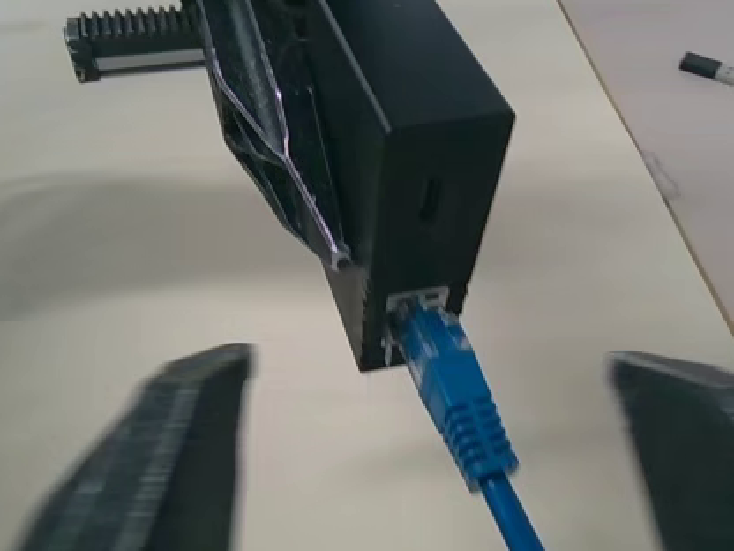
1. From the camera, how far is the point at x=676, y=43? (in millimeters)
The point at x=676, y=43 appears at a camera distance of 423 mm.
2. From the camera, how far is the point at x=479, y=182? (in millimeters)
The point at x=479, y=182 appears at a camera distance of 108 mm.
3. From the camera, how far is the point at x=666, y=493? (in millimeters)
The point at x=666, y=493 appears at a camera distance of 86 mm.
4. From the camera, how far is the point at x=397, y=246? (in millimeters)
The point at x=397, y=246 appears at a camera distance of 113 mm.
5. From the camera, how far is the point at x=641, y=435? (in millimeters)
The point at x=641, y=435 appears at a camera distance of 94 mm.
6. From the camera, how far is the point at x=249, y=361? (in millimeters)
The point at x=249, y=361 appears at a camera distance of 102 mm.
